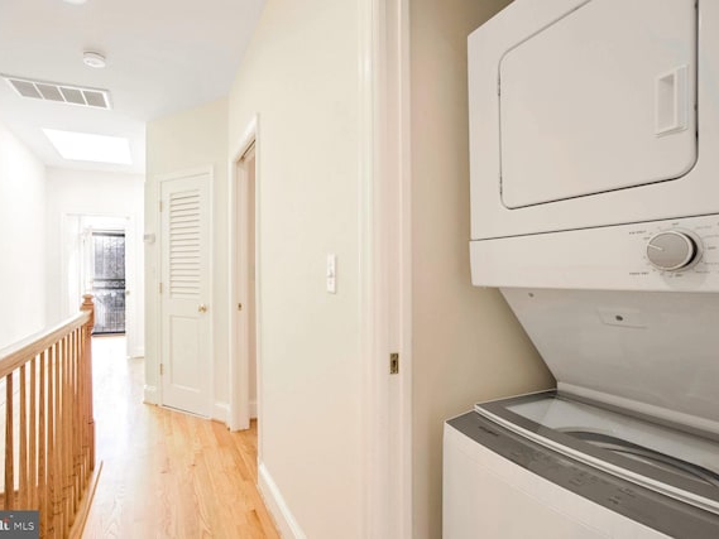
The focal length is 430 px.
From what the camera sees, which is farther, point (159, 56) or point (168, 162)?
point (168, 162)

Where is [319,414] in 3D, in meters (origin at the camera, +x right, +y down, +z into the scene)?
(-0.15, 0.52, 1.56)

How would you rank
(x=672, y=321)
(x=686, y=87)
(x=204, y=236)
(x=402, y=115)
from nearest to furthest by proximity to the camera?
(x=686, y=87) → (x=672, y=321) → (x=402, y=115) → (x=204, y=236)

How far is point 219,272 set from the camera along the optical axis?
3.48 metres

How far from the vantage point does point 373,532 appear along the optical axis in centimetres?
113

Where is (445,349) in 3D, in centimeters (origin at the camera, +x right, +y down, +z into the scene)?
(24, 22, 122)

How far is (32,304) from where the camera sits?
16.3 feet

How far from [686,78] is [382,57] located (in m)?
0.69

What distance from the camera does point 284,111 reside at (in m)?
1.96

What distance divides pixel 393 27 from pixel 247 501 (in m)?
2.25

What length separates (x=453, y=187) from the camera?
4.07 ft

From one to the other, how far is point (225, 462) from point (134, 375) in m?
2.84

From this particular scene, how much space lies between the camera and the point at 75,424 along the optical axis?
214cm

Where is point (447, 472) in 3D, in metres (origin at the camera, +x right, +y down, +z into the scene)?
(0.21, 0.49, 1.05)

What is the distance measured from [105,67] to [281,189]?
190 centimetres

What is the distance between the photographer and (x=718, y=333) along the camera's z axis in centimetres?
77

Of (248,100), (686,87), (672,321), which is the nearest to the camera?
(686,87)

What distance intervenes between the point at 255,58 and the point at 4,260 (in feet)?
11.2

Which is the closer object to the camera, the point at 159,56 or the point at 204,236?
the point at 159,56

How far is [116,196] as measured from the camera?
5944mm

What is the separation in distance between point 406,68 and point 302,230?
0.78m

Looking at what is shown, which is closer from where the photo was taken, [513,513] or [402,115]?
[513,513]

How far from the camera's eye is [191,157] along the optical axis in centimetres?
364
